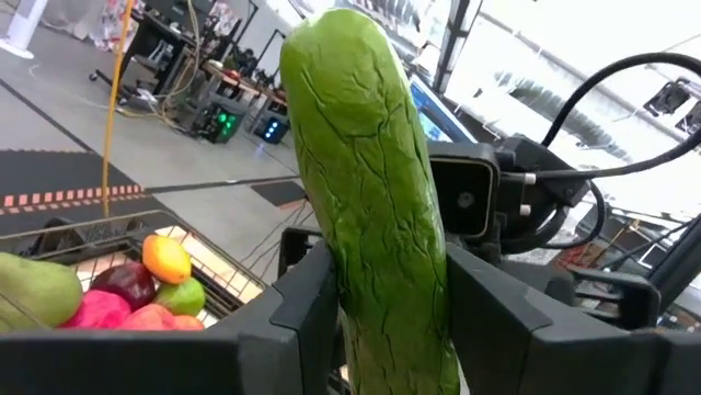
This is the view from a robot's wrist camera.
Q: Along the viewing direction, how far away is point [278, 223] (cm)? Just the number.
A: 357.2
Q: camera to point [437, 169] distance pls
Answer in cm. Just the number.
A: 18.9
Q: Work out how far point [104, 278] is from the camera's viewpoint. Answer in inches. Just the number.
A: 18.0
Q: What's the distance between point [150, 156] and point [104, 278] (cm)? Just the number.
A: 314.8
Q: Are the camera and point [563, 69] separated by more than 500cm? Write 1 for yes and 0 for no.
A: 0
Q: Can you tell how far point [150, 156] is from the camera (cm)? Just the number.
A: 317.7
